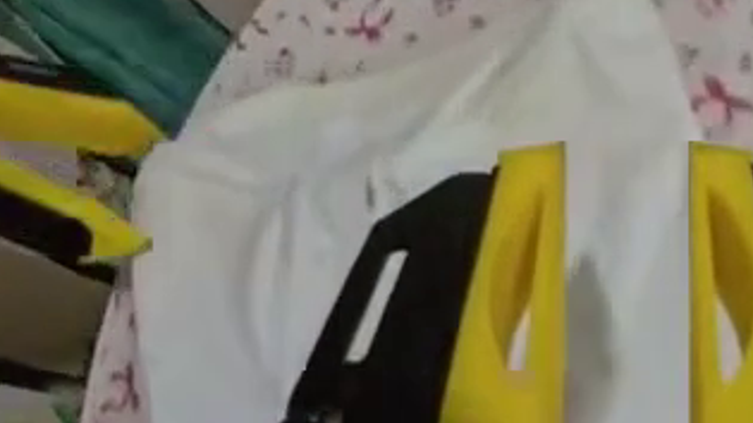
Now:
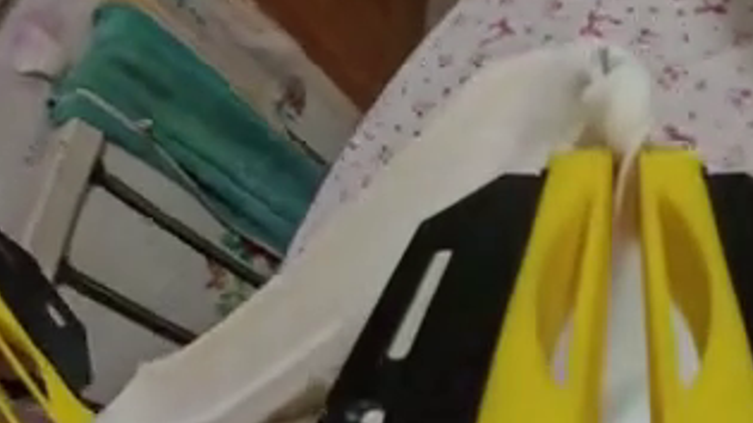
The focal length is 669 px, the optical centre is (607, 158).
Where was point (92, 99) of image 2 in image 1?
out of view
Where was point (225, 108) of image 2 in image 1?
out of view
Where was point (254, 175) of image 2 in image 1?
[135, 47]
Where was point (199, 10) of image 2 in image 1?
out of view
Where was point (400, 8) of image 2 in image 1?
out of view
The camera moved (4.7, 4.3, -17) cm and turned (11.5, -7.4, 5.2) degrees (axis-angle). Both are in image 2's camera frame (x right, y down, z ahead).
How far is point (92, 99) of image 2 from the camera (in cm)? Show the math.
Same point in image 1: out of view, so can't triangulate
Depth: about 80.5 cm
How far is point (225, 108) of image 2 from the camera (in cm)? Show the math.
Same point in image 1: out of view, so can't triangulate
Depth: about 102.9 cm
